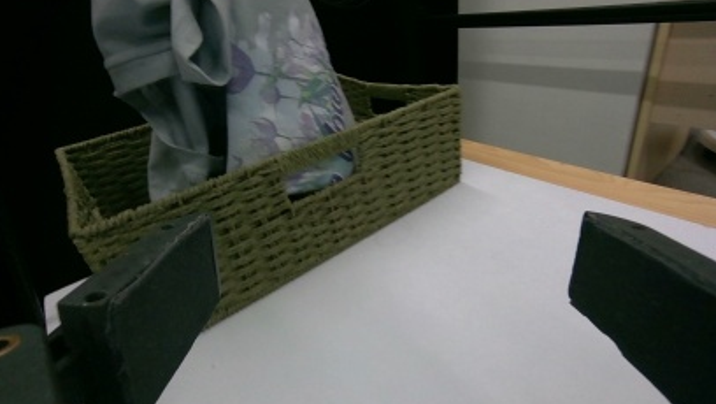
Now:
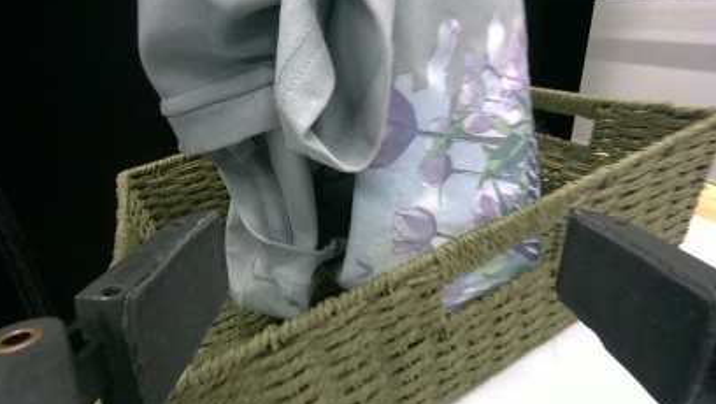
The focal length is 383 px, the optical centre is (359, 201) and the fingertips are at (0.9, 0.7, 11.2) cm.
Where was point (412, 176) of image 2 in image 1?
[256, 98]
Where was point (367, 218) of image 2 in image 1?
[234, 126]
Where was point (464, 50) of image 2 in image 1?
[275, 29]
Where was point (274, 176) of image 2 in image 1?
[178, 111]
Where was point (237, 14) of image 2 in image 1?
[149, 8]
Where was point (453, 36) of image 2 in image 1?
[267, 21]
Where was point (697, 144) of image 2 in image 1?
[444, 106]
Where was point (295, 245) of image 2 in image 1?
[194, 150]
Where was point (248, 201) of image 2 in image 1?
[163, 129]
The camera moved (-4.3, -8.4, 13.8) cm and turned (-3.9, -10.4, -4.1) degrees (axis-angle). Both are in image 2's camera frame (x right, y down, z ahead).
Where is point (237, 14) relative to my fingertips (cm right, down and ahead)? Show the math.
Match in image 1: (149, 8)
Lens distortion: small, but the parallax is too slight for a reliable depth
Depth by eye ≈ 13.9 cm
Right of the camera = (x - centre x) · depth / focal length = (237 - 359) · 13.9 / 383 = -4.4 cm
Down from the camera = (y - centre y) · depth / focal length = (14 - 201) · 13.9 / 383 = -6.8 cm
Offset = (right, down, depth) - fingertips = (-4.4, -6.8, 13.9) - (0.9, 0.7, 11.2) = (-5.3, -7.5, 2.7) cm
Is that point where the fingertips would close? no
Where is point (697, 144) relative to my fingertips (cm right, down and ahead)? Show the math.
Match in image 1: (444, 106)
Lens distortion: small
Without the rotation = (444, 106) rotated by (3.9, 10.4, 4.1) degrees = (532, 80)
Disparity in x = 532 - 697 = -165 px
Pixels from centre = 532 - 359 = 173 px
Depth = (focal length · move right - pixels from centre · move ahead) / disparity = (383 · (-4.3) - 173 · 13.8) / (-165) = (-1646.9 - 2387.4) / (-165) = -4034.3 / (-165) = 24.5 cm
Right of the camera ≈ 21.9 cm
Down from the camera ≈ -3.7 cm
Offset = (right, down, depth) - fingertips = (21.9, -3.7, 24.5) - (0.9, 0.7, 11.2) = (21.0, -4.4, 13.3) cm
Is that point where the fingertips would close? no
